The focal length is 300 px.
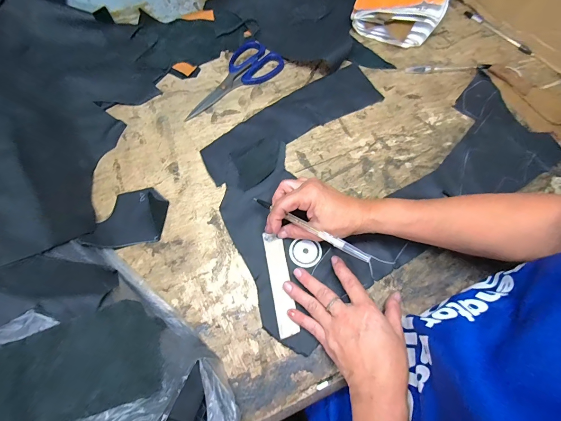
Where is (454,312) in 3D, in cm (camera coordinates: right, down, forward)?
(16.4, 9.6, 28.3)

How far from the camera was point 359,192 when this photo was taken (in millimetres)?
413

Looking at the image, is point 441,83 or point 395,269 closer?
point 395,269

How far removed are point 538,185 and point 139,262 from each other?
549 mm

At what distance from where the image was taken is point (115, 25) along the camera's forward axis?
50.7cm

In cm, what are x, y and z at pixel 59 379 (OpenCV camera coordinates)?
(-17.9, 13.7, 24.3)

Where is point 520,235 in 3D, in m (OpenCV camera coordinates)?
(0.244, 0.026, 0.304)

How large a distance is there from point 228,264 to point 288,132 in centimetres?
21.2

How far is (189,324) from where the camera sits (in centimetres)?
33.1

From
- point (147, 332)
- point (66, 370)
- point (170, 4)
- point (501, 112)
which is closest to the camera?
point (66, 370)

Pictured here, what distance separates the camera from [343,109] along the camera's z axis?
18.41 inches

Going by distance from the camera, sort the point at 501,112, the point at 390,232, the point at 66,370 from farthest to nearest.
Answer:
the point at 501,112, the point at 390,232, the point at 66,370

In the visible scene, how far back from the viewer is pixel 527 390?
0.19 meters

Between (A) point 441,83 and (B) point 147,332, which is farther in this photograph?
(A) point 441,83

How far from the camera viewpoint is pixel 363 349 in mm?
286

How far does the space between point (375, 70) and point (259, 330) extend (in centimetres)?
44.6

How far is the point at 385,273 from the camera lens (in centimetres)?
36.9

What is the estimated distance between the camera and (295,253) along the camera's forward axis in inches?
14.69

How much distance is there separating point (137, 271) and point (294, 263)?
189 mm

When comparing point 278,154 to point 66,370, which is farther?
point 278,154

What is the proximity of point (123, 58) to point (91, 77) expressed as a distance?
0.06 meters

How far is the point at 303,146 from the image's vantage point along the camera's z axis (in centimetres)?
44.0

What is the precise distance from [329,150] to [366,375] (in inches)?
11.40
